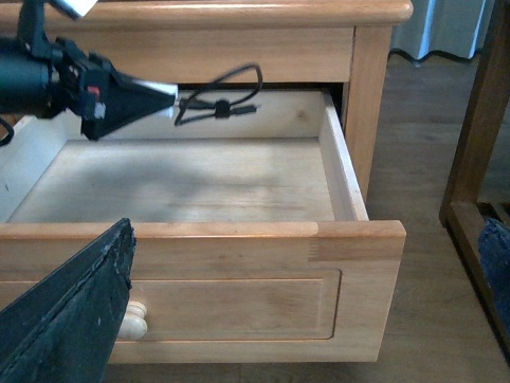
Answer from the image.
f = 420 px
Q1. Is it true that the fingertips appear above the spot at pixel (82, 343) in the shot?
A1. yes

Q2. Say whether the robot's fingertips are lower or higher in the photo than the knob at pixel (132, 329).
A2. higher

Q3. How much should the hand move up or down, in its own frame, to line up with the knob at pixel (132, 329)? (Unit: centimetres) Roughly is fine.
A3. down by 19 cm

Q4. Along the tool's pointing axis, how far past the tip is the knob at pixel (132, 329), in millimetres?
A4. 102 mm

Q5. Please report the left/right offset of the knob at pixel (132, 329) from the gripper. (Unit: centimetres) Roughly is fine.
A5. left by 10 cm

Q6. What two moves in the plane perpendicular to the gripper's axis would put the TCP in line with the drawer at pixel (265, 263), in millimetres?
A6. left by 8 mm; down by 142 mm

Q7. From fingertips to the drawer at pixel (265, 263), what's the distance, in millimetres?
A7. 187 mm

